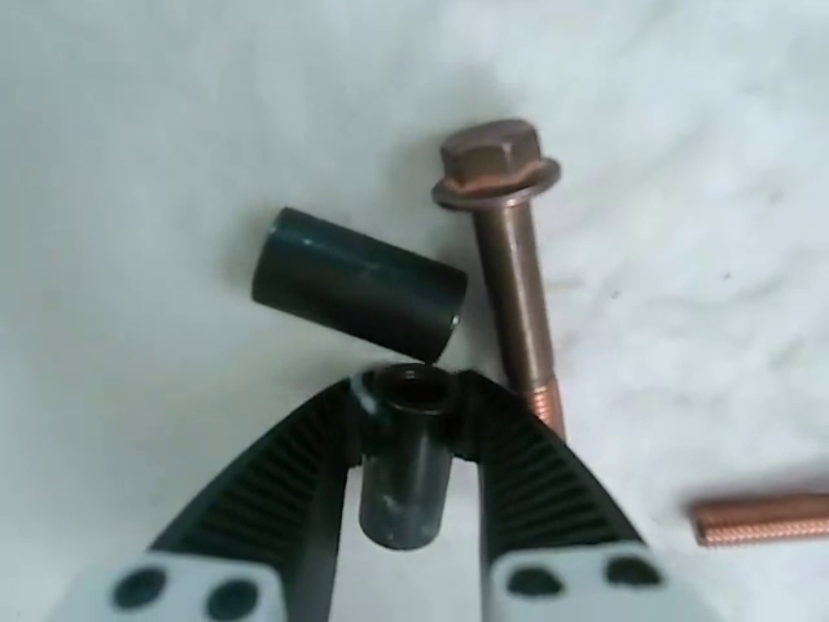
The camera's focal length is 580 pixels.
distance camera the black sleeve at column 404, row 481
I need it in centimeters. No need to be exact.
The black sleeve at column 404, row 481 sits about 12 cm away.

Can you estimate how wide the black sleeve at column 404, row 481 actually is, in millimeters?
Just about 19 mm.

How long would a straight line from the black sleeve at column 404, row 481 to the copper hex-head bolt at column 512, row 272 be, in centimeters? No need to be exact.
Roughly 5 cm.

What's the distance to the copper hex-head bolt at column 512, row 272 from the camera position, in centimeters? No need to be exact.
Somewhere near 11 cm.

